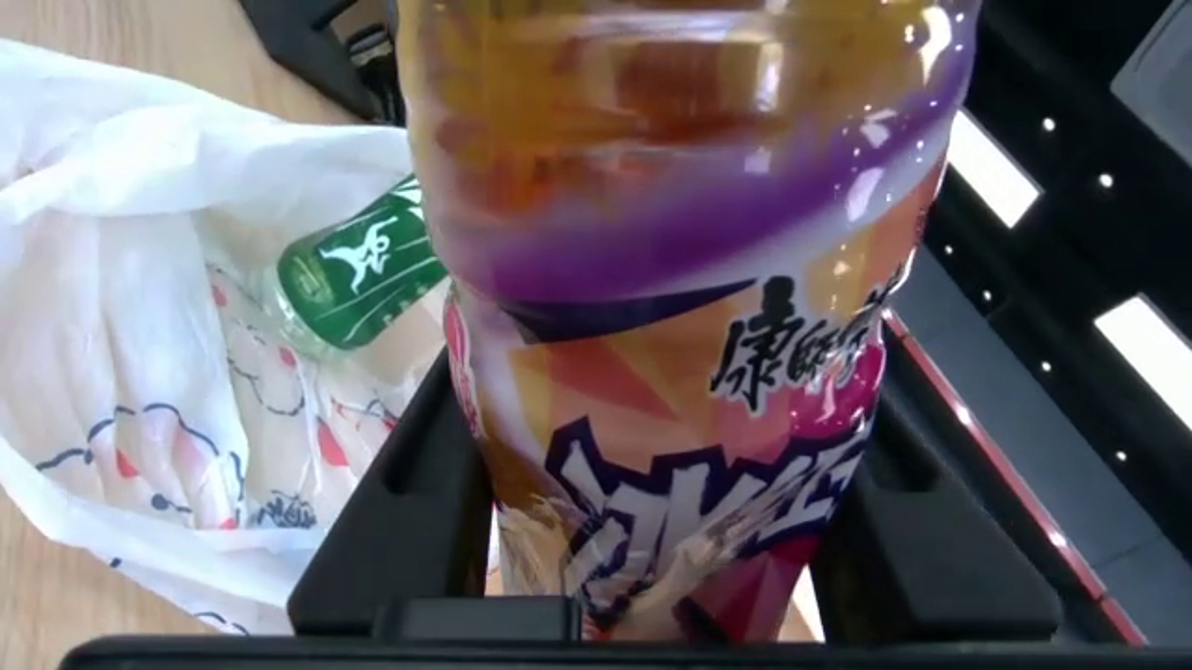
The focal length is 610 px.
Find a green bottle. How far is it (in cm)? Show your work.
Location: (358, 270)
Edge pixels: (332, 229), (386, 324)
Apparent size = √((386 - 332)² + (324 - 229)²) = 109 px
Physical size ≈ 5.9 cm
Depth = focal length × physical size / apparent size = 610 × 5.9 / 109 = 33.0 cm
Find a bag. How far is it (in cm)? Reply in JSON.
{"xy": [192, 438], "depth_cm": 23.6}
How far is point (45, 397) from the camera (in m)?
0.190
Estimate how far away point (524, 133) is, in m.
0.055
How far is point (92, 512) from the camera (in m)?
0.172
